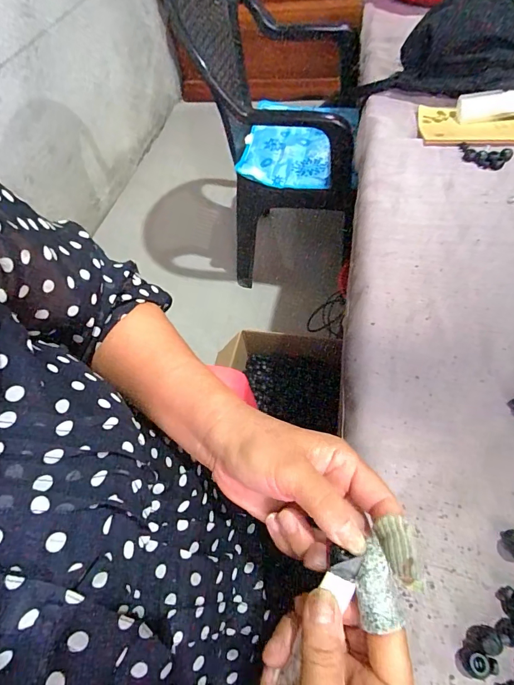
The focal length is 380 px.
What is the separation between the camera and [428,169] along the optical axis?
0.540m

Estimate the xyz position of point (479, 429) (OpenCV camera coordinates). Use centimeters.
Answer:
(18.8, 7.5, 32.1)

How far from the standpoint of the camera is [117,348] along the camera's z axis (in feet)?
1.007

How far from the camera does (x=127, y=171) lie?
166.2 cm

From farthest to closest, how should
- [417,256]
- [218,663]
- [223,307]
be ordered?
1. [223,307]
2. [417,256]
3. [218,663]

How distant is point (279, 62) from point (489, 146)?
0.721 m

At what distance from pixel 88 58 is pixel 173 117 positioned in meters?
0.620

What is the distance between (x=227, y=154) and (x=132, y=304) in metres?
1.833

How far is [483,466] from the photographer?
302 millimetres

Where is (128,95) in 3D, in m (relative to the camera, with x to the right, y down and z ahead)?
(-0.505, -0.960, 1.580)

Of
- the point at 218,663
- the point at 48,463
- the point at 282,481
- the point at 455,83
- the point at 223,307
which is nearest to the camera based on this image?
the point at 48,463

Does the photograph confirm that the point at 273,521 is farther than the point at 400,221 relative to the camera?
No

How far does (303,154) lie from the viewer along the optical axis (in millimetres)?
975

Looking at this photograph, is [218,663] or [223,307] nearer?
[218,663]

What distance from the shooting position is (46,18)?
1168 millimetres

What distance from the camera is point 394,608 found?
0.195 meters

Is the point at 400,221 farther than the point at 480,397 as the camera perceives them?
Yes

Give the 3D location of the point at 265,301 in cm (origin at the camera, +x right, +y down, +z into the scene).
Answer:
(2.7, -12.3, 120.0)

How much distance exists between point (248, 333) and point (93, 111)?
1097 millimetres

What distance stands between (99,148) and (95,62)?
0.862 feet

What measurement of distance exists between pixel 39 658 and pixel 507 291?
467 millimetres

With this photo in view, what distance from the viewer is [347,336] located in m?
0.401

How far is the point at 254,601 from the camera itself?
28.6cm
